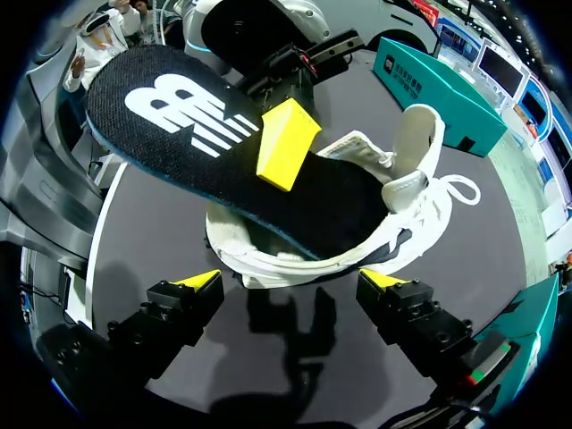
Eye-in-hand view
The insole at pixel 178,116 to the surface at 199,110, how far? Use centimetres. Approximately 1.0 cm
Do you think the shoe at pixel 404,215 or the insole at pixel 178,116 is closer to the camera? The insole
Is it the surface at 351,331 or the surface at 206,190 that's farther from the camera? The surface at 351,331
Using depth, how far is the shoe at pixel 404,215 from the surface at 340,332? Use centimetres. Approximately 14.4 cm
